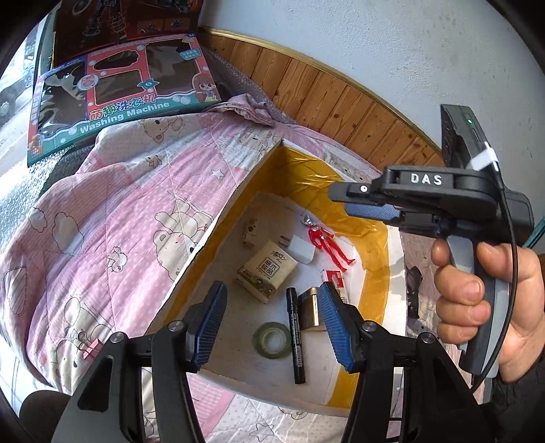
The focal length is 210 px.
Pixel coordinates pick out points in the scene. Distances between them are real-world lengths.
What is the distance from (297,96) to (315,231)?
45.5cm

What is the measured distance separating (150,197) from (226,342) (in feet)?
0.812

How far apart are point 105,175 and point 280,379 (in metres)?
0.394

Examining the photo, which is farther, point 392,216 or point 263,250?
point 263,250

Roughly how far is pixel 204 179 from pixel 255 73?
1.424 feet

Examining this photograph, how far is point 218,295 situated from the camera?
0.349ft

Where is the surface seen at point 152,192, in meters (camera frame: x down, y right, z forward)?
(-0.063, -0.198, 0.300)

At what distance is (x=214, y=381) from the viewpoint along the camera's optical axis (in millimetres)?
103

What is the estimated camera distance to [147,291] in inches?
8.58

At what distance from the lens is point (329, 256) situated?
14.14 inches

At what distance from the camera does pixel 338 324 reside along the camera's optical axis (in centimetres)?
8.5

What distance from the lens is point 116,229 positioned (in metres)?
0.241

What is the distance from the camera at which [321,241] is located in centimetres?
36.4

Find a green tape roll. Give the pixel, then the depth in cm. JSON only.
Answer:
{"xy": [273, 340], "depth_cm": 24.1}

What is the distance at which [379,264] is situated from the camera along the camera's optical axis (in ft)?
0.943

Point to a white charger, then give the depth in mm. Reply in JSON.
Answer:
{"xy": [301, 249], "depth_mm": 320}

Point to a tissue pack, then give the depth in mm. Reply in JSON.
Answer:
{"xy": [267, 271], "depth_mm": 270}

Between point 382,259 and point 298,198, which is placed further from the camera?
point 298,198

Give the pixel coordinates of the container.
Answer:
(259, 170)

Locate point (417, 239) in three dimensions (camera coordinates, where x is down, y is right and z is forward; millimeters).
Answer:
(26, 447, 533)

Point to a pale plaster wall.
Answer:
[375, 41]

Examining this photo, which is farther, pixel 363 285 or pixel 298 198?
pixel 298 198

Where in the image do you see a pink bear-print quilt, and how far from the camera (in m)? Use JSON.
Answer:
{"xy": [112, 211], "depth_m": 0.252}
